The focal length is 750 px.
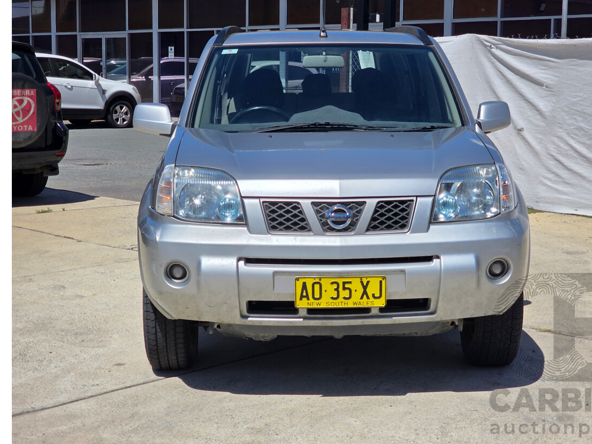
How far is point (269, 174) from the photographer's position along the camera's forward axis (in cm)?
339

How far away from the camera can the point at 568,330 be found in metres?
4.53

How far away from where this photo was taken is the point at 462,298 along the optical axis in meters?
3.33

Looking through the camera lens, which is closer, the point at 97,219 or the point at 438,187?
the point at 438,187

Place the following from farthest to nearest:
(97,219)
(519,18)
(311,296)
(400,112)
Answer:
1. (519,18)
2. (97,219)
3. (400,112)
4. (311,296)

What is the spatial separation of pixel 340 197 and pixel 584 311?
245cm

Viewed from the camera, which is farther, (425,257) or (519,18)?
(519,18)

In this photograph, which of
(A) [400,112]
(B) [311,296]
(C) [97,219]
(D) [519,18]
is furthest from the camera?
(D) [519,18]

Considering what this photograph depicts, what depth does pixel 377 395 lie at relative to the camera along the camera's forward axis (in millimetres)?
3592

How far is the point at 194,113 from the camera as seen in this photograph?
170 inches

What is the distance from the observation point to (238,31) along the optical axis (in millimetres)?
5284

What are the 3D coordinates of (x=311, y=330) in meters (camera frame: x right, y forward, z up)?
(0.07, 3.43, -0.50)

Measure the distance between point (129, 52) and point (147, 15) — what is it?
1.34 metres

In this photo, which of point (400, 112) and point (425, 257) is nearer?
point (425, 257)

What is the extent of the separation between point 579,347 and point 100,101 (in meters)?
16.7

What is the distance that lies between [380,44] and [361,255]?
1.91m

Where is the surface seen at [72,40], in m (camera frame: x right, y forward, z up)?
(-7.72, 25.97, 6.28)

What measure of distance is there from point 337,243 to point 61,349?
6.28ft

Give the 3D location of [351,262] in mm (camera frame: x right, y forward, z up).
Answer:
(243, 3293, -178)

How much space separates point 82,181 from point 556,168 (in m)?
6.59

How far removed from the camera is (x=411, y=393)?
3607 mm

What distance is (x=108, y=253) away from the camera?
6.54 metres

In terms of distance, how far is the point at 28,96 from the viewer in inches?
318
